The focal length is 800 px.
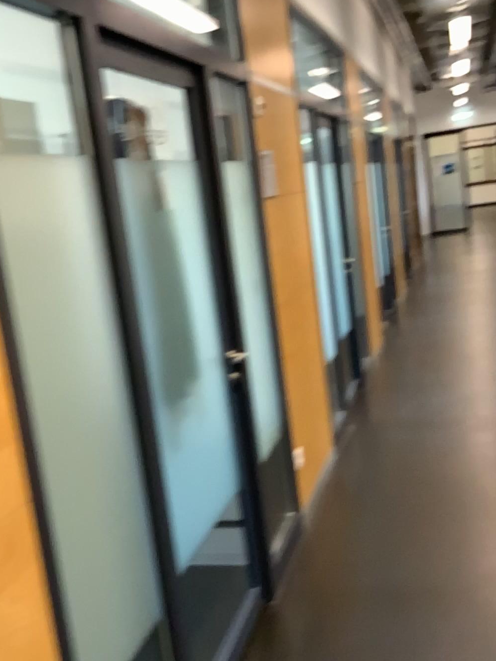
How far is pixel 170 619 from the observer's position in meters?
2.21

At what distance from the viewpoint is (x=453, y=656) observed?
2.68m

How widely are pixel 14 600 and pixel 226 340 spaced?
163 cm

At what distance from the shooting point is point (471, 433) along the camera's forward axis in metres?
4.90

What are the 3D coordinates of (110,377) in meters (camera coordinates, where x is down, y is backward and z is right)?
(0.12, -2.00, -0.34)

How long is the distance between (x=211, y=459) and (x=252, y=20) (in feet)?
6.60

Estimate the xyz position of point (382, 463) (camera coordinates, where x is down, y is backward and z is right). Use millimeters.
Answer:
(755, -4566, 764)

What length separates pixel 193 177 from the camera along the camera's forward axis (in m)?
2.82

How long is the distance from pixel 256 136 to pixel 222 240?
763 mm

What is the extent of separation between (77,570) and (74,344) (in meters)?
0.51

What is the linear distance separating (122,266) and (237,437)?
3.80 feet

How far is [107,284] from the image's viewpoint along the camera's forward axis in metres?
2.00

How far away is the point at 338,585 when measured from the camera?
322cm

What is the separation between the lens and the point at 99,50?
6.99 feet

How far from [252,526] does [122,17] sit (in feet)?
6.39

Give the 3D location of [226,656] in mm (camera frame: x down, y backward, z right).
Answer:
(1107, -2697, -73)

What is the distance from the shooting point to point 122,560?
199 centimetres

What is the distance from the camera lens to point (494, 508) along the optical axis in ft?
12.6

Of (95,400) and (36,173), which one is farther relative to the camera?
(95,400)
